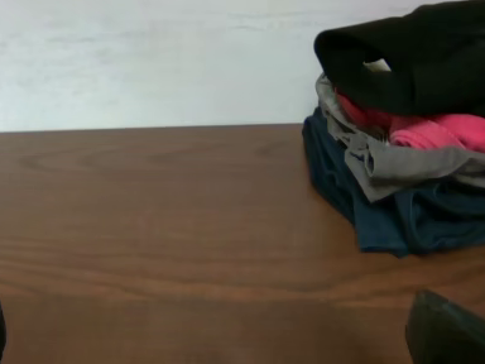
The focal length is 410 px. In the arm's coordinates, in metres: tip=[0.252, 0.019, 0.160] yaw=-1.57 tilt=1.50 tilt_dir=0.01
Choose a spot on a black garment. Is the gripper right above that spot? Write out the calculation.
Black garment: pixel (481, 57)
Where the gripper would land: below the picture
Offset right in the picture ≈ 0.226 m
Offset up in the picture ≈ 0.272 m
Picture right, in the arm's axes = (cos(yaw), sin(yaw)) = (cos(-1.57), sin(-1.57)) = (0.001, -1.000)
Picture up, in the arm's axes = (-sin(yaw), cos(yaw)) = (1.000, 0.001)
Move = offset right · picture right + offset up · picture up = 0.226 · (0.001, -1.000) + 0.272 · (1.000, 0.001) = (0.272, -0.226) m
Goal = tip + move = (0.252, 0.019) + (0.272, -0.226) = (0.524, -0.207) m
Distance to move = √(0.272² + (-0.226)²) = 0.354 m
Lined up (within 0.02 m)? 0.354 ≥ 0.02, so no
